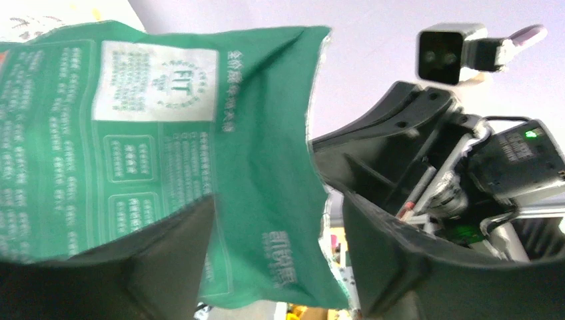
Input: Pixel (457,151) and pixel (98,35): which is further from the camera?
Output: Pixel (457,151)
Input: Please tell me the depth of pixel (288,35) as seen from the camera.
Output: Approx. 15.4 cm
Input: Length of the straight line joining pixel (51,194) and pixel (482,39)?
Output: Approx. 29.0 cm
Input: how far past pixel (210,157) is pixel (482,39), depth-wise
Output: Approx. 3.1 cm
